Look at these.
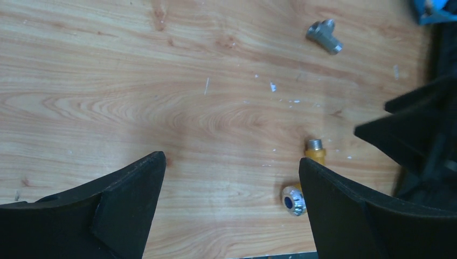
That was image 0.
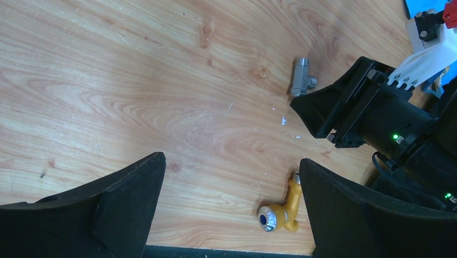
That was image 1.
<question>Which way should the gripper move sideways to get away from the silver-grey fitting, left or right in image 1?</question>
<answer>left</answer>
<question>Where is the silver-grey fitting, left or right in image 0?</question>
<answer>right</answer>
